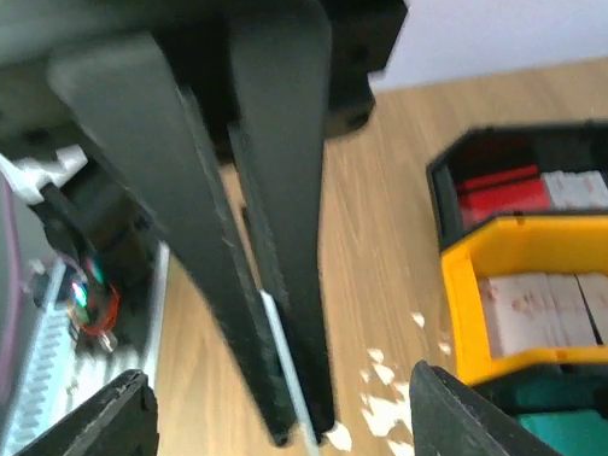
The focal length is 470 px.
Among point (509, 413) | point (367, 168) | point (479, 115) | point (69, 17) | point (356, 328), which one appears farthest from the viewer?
point (479, 115)

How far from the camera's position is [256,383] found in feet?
0.29

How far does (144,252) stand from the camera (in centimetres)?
47.0

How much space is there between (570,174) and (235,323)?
1.633 feet

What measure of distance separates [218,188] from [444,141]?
0.53 m

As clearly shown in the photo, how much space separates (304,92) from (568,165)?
489 mm

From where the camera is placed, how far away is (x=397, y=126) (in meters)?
0.60

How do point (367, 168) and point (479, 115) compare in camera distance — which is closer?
point (367, 168)

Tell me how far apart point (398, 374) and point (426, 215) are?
180 millimetres

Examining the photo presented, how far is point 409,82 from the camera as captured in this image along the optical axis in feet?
2.17

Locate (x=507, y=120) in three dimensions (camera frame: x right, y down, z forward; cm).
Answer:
(24.7, -13.1, 58.5)

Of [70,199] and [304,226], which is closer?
[304,226]

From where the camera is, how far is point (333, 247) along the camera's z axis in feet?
1.60

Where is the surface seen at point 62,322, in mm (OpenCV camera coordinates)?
(-244, 96, 462)

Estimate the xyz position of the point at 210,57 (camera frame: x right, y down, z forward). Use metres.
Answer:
(-0.019, -0.035, 0.095)

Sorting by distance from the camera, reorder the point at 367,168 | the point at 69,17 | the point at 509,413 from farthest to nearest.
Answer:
the point at 367,168 → the point at 509,413 → the point at 69,17

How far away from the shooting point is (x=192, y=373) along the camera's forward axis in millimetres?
416

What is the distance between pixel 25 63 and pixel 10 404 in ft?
1.45

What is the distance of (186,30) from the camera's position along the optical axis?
8.5 cm

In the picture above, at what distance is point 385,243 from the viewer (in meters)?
0.49

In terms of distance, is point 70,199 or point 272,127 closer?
point 272,127

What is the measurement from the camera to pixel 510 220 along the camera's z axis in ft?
1.27

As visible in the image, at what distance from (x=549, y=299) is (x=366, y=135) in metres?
0.29
